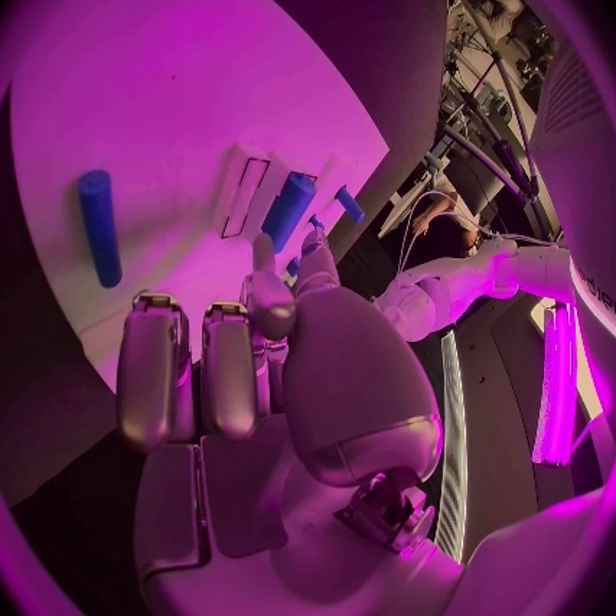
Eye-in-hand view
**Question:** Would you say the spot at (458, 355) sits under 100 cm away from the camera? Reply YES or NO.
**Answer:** NO

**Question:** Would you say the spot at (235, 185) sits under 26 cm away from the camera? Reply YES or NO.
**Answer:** YES

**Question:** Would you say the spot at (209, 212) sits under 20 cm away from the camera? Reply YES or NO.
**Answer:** YES

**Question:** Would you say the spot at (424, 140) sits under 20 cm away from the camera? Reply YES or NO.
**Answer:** NO

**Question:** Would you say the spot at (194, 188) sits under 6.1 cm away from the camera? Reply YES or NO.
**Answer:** NO

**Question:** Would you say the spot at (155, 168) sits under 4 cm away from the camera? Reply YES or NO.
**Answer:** NO

